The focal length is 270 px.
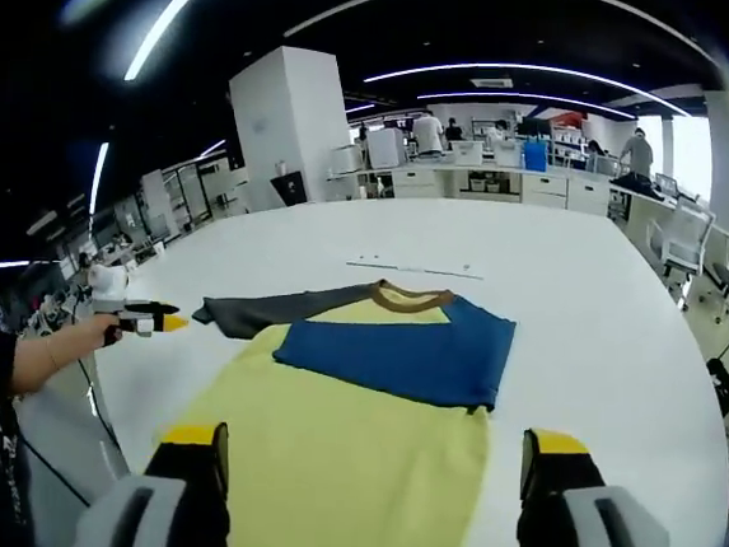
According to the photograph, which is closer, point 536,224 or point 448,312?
point 448,312

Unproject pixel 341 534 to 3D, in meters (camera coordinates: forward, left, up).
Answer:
(0.137, 0.020, -0.206)

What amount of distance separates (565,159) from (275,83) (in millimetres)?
5399

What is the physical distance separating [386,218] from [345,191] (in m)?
2.248

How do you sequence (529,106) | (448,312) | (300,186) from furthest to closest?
(529,106), (300,186), (448,312)

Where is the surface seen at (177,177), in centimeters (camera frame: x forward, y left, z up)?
(452.8, 401.6, 221.0)

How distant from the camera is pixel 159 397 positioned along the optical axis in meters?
0.296

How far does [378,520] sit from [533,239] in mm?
660

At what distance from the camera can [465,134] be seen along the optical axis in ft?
18.295

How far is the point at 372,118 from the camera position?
565.3 centimetres

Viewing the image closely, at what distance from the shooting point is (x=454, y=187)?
2.770 metres

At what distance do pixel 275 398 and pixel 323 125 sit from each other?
3.069 meters

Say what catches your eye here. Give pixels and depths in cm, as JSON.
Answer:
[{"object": "brown collar", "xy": [410, 299], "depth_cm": 42.2}, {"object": "grey sleeve", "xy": [280, 308], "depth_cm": 46.9}, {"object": "blue sleeve", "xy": [393, 349], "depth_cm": 32.8}]

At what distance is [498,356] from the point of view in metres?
0.275

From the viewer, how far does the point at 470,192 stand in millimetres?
4122

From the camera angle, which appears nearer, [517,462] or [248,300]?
[517,462]

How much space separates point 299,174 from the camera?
8.650 ft

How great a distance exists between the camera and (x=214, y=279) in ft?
2.222
